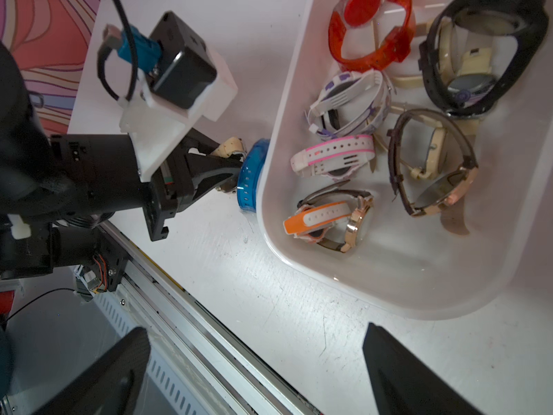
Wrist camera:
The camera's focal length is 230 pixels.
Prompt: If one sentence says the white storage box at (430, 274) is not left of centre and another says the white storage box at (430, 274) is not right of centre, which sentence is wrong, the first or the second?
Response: The second

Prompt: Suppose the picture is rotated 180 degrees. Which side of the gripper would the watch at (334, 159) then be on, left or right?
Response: Left

